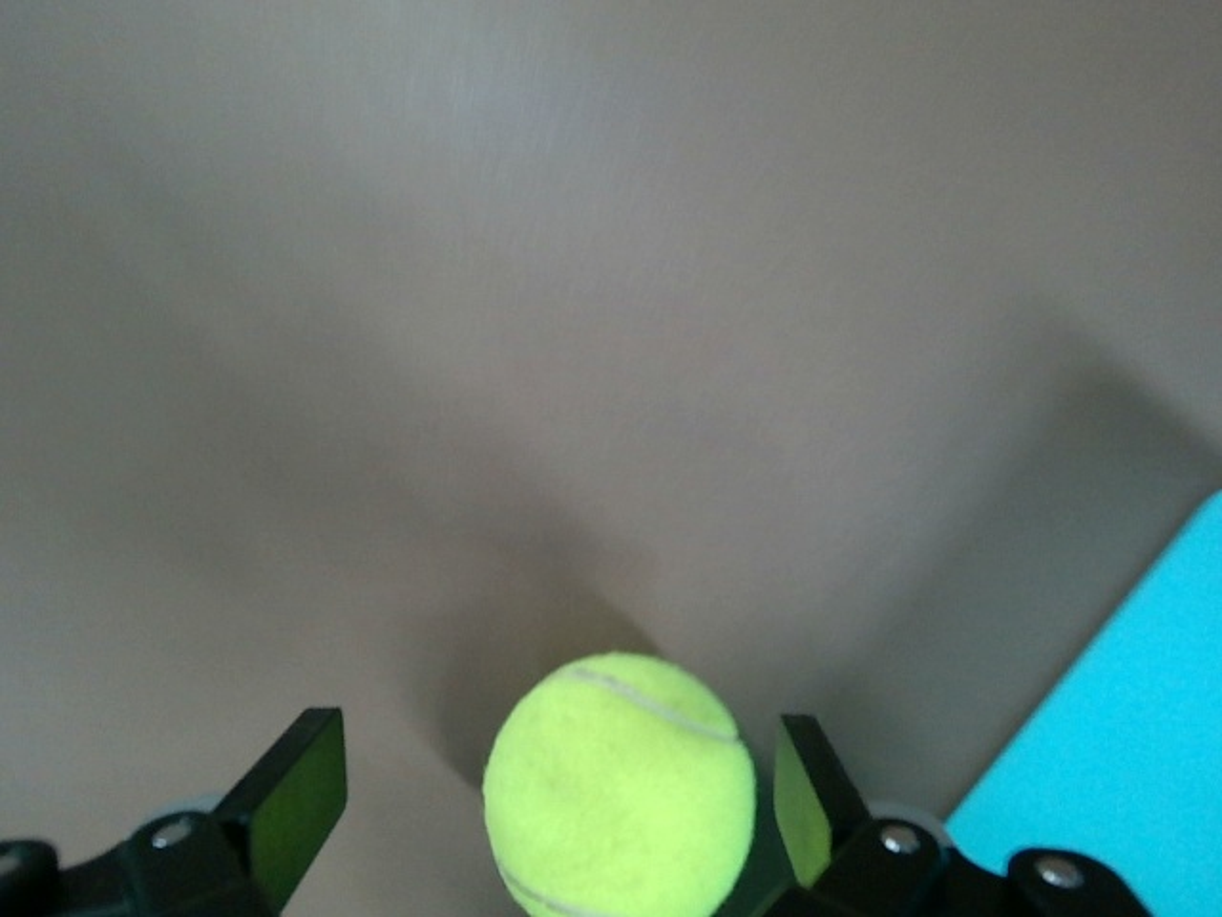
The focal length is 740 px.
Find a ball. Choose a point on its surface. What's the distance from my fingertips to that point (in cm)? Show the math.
Where the fingertips would meet: at (566, 730), depth ≈ 16.4 cm
Ball: at (621, 784), depth ≈ 15.2 cm
Forward = object depth - fingertip depth = 15.2 - 16.4 = -1.2 cm
Right of the fingertips ≈ 1.2 cm
Down from the fingertips ≈ 0.7 cm
Distance = √(forward² + right² + down²) = √((-1.2)² + 1.2² + 0.7²) = 1.8 cm
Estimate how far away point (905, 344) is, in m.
0.212
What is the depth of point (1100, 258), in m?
0.212
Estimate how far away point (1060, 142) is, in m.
0.210
